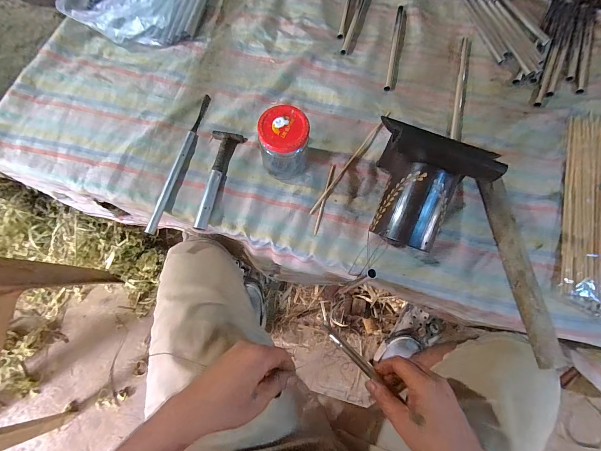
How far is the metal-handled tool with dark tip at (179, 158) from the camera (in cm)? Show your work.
Endpoints: (209, 96), (149, 234)
Real size ≈ 22.5 cm
Size in pixels = sqrt((209 - 149)^2 + (234 - 96)^2) = 150 px
Focal length ≈ 290 px
Depth = focal length * real size / size in pixels = 290 * 22.5 / 150 = 43.5 cm
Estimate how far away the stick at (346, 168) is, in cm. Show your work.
Endpoints: (382, 124), (309, 213)
Real size ≈ 17.8 cm
Size in pixels = sqrt((382 - 309)^2 + (213 - 124)^2) = 115 px
Depth = focal length * real size / size in pixels = 290 * 17.8 / 115 = 44.9 cm
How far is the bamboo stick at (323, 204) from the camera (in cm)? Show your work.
Endpoints: (333, 164), (314, 235)
Real size ≈ 10.9 cm
Size in pixels = sqrt((333 - 314)^2 + (235 - 164)^2) = 73 px
Depth = focal length * real size / size in pixels = 290 * 10.9 / 73 = 43.3 cm
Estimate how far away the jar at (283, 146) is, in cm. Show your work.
Endpoints: (283, 104), (283, 180)
Real size ≈ 10.5 cm
Size in pixels = 180 - 104 = 76 px
Depth = focal length * real size / size in pixels = 290 * 10.5 / 76 = 40.1 cm
